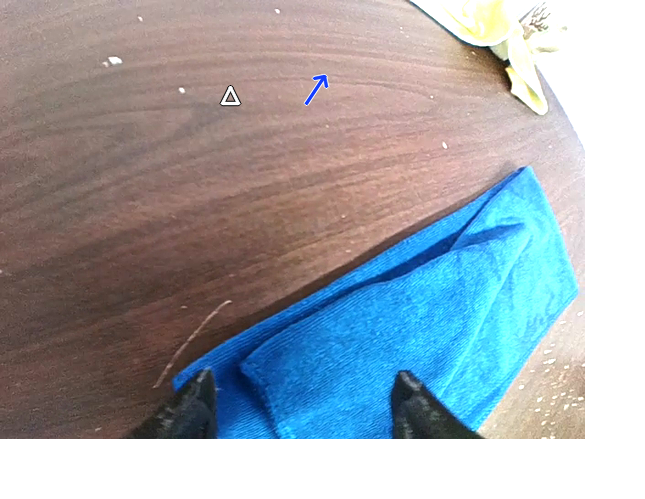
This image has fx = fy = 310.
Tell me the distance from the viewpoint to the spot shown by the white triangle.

Measured from the camera, the spot shown by the white triangle is 17.2 cm away.

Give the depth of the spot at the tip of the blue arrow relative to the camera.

The distance from the camera to the spot at the tip of the blue arrow is 20.4 cm.

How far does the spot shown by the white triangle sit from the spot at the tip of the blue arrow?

The distance separating the spot at the tip of the blue arrow and the spot shown by the white triangle is roughly 7.3 cm.

